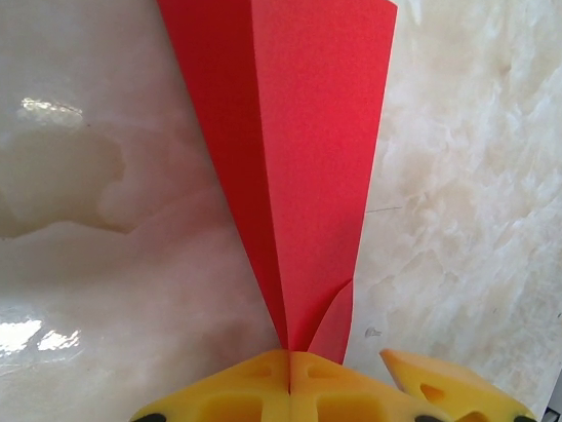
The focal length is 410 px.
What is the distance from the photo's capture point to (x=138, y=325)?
4.81 inches

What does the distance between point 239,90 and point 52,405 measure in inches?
4.02

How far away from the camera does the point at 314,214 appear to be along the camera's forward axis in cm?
13.6

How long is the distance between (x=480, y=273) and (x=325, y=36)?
20.6 centimetres

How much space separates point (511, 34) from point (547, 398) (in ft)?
1.636

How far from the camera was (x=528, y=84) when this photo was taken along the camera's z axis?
232mm

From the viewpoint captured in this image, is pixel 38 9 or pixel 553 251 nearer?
pixel 38 9

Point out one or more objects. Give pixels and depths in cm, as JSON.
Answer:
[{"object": "bright red paper plane", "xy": [294, 128], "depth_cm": 12.3}]

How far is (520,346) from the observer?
365 mm

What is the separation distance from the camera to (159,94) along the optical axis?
10.8cm

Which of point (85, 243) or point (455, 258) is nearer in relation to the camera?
point (85, 243)

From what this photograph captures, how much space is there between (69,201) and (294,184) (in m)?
0.063

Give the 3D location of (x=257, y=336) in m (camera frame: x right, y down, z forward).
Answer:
(-0.009, 0.048, 0.154)

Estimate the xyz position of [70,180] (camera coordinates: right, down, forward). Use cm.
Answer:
(-5.2, -0.8, 10.0)

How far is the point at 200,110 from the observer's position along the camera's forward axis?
112 mm

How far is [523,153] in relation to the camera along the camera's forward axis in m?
0.253

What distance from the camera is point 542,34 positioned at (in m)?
0.225

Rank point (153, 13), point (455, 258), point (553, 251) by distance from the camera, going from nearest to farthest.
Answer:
point (153, 13) < point (455, 258) < point (553, 251)
